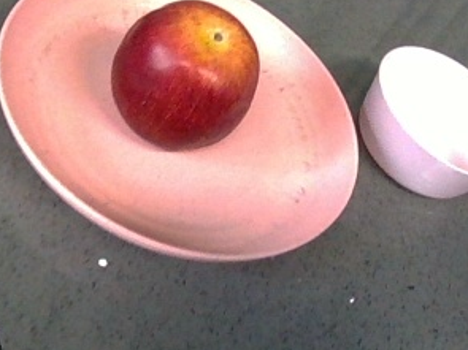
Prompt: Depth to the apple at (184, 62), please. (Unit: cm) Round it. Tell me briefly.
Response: From the lens, the apple at (184, 62) is about 32cm away.

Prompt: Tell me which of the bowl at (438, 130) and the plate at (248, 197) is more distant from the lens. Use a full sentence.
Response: Comparing the bowl at (438, 130) with the plate at (248, 197), the object at greater depth is the bowl.

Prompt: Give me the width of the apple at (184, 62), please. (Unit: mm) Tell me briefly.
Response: The width across the apple at (184, 62) works out to 77mm.

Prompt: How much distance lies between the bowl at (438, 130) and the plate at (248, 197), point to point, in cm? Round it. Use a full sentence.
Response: The bowl at (438, 130) and the plate at (248, 197) sit about 20cm from each other.

